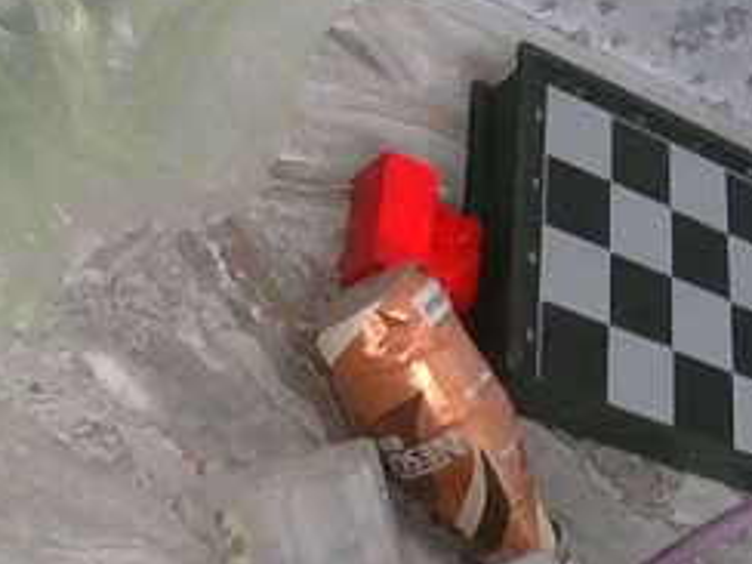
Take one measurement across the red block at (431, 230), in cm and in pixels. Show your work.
Actual size ~ 6.6 cm
Opposite edges: (349, 214), (482, 240)
Apparent size = sqrt((482 - 349)**2 + (240 - 214)**2) = 136 px
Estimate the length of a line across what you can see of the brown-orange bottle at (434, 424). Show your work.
Actual size ~ 5.8 cm
Opposite edges: (384, 454), (501, 386)
Apparent size = sqrt((501 - 384)**2 + (454 - 386)**2) = 135 px
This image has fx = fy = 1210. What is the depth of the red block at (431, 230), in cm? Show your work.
Depth = focal length * actual size / apparent size = 1210 * 6.6 / 136 = 58.7 cm
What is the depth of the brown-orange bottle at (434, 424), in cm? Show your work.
Depth = focal length * actual size / apparent size = 1210 * 5.8 / 135 = 52.0 cm
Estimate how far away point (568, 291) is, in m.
0.563
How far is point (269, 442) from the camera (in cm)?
50.9
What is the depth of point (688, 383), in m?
0.582
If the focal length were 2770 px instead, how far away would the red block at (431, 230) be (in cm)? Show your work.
Depth = focal length * actual size / apparent size = 2770 * 6.6 / 136 = 134.4 cm
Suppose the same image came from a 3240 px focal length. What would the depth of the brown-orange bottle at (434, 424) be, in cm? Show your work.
Depth = focal length * actual size / apparent size = 3240 * 5.8 / 135 = 139.2 cm
